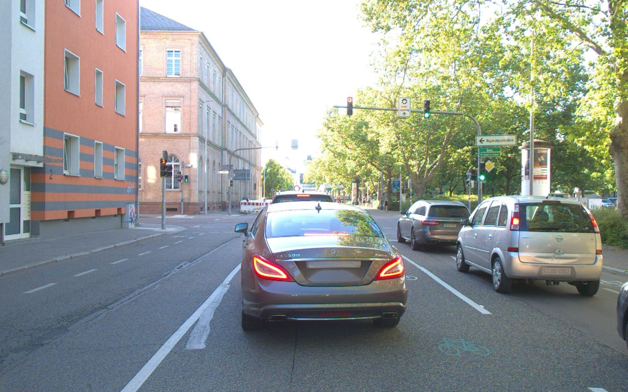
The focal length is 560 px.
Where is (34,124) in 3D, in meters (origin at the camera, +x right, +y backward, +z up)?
(-8.52, -17.36, 2.08)

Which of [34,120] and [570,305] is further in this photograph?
[34,120]

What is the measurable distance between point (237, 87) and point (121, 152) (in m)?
40.0

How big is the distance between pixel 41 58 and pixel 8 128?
3060mm

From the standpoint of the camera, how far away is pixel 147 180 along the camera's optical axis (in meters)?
44.3

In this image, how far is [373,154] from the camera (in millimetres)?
65932

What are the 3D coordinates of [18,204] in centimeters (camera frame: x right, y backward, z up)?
(-896, -1730, -26)

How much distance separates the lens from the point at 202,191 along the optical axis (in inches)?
1817

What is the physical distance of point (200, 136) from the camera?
44589mm

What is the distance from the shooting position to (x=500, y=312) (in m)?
7.57

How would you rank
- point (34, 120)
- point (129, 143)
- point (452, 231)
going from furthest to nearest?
point (129, 143) > point (34, 120) > point (452, 231)

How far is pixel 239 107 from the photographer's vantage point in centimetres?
6674

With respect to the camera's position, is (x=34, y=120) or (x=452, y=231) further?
(x=34, y=120)

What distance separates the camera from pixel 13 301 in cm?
867

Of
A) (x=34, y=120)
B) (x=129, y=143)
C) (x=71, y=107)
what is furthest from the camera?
(x=129, y=143)

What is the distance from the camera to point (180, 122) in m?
44.6

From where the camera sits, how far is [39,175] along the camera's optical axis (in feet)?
59.1

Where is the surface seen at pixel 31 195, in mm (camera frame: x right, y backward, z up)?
(-8897, -17950, 15)

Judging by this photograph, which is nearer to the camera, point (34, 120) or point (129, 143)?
point (34, 120)

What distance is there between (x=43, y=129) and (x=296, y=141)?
31.0m

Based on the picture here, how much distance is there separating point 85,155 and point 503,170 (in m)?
46.8

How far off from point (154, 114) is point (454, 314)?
4025 centimetres

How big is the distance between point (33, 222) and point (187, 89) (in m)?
27.8
